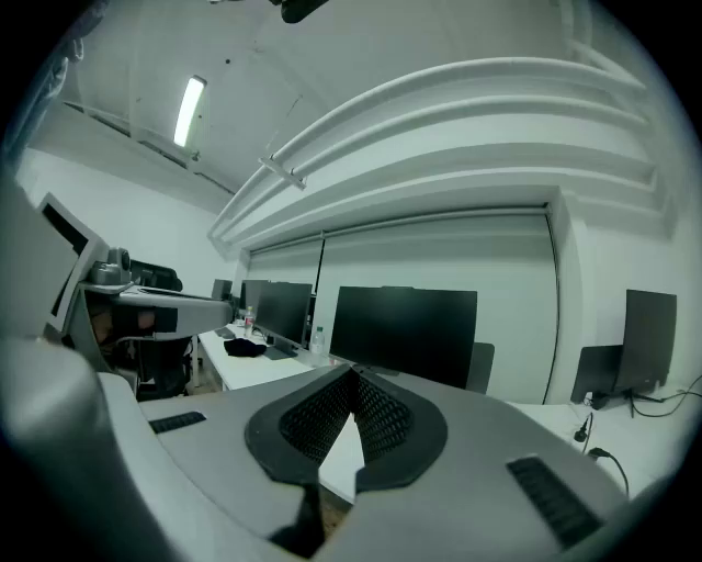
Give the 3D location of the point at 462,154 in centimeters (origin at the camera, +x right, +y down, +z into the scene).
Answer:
(62.5, -73.0, 70.5)

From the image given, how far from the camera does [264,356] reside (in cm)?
82.2

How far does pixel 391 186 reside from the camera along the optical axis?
3.388ft

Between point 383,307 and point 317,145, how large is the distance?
83.22 inches

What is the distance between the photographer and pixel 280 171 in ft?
3.332

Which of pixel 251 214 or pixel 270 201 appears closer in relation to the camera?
pixel 270 201

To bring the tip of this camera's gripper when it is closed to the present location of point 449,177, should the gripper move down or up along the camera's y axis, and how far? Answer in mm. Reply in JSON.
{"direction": "up", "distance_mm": 669}

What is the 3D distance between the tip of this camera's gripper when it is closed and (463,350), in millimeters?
479

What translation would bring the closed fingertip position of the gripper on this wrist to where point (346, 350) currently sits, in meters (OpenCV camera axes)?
(-0.020, 0.223, 0.533)

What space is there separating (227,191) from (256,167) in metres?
0.957

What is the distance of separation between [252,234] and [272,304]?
71.06 inches

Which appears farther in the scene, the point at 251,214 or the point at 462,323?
the point at 251,214

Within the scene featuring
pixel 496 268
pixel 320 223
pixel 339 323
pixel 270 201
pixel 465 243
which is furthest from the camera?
pixel 270 201

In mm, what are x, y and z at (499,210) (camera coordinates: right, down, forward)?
(876, -430, 753)

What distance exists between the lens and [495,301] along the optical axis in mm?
737

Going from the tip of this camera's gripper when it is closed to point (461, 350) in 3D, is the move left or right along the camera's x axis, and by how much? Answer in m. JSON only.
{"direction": "right", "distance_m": 0.327}

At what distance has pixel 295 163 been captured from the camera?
191.3 cm

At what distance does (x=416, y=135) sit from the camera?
32.97 inches

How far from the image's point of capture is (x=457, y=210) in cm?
90.4

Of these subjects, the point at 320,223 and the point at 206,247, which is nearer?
the point at 320,223

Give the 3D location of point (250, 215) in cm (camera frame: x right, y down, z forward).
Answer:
(-147.6, -96.2, 209.0)

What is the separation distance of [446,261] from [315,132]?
1.071 m

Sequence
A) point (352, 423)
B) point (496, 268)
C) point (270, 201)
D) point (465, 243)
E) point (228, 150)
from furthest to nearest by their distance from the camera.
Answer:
point (228, 150)
point (270, 201)
point (465, 243)
point (496, 268)
point (352, 423)

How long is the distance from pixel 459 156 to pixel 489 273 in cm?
69.9

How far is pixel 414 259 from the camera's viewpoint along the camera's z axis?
3.435 ft

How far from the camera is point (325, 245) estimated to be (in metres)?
1.539

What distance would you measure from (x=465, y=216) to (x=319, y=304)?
128.3 centimetres
